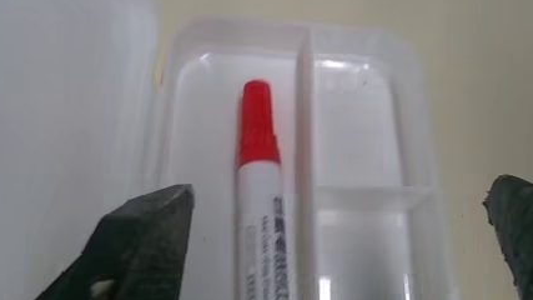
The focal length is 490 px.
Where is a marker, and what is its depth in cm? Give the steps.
Position in the image: (266, 296)
Opposite edges: (239, 267), (290, 267)
Span in the image = 290 - 239 = 51 px
Actual span ≈ 1.6 cm
Distance = focal length × actual span / span in the image = 490 × 1.6 / 51 = 15.4 cm
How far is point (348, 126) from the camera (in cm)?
17.8
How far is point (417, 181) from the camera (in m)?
0.170
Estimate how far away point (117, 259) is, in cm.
6.9
